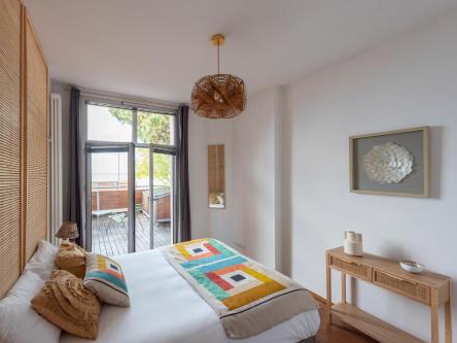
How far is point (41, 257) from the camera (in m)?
1.627
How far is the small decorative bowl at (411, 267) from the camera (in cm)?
165.8
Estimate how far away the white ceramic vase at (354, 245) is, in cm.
200.0
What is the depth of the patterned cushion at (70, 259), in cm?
166.2
